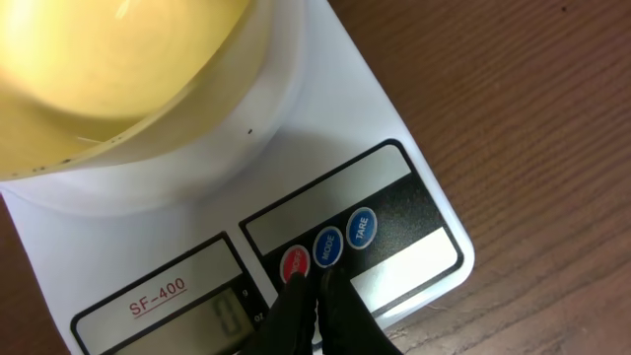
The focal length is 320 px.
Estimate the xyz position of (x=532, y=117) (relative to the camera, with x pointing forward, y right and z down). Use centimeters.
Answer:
(14.1, 9.5, -2.7)

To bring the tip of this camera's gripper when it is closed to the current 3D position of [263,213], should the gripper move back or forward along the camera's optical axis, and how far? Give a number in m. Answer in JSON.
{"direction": "forward", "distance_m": 0.024}

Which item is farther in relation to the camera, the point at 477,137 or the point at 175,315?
the point at 477,137

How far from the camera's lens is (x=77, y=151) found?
0.326ft

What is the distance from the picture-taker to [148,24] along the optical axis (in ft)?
0.36

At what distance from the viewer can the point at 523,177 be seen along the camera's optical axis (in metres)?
0.14

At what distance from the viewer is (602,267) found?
0.431 ft

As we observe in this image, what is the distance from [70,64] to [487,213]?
169 millimetres

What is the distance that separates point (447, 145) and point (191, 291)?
12.0 centimetres

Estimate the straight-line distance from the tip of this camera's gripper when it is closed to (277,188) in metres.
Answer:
0.04

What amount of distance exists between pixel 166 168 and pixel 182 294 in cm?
4.8

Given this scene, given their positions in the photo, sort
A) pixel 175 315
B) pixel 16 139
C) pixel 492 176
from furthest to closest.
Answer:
pixel 492 176 → pixel 175 315 → pixel 16 139

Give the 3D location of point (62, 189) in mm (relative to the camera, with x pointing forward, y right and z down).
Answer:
(110, -89, 4)

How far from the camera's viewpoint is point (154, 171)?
0.360ft

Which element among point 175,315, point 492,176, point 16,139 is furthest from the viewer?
point 492,176

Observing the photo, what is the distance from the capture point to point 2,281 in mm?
143

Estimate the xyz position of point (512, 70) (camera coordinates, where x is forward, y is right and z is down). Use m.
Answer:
(0.144, 0.088, -0.049)

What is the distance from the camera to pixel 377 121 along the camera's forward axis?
12.2cm

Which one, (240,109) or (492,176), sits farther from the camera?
(492,176)

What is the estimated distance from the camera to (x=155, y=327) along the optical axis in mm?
118

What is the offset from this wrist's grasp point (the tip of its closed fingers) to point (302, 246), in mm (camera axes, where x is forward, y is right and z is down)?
(24, -5, -8)

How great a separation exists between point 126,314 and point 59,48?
0.10 m

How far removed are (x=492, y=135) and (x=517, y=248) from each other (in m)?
0.05

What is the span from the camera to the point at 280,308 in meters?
0.07

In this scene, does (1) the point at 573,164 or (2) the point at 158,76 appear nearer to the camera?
(2) the point at 158,76

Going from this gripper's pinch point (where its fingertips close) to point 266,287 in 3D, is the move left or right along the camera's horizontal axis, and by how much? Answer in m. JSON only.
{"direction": "left", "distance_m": 0.018}
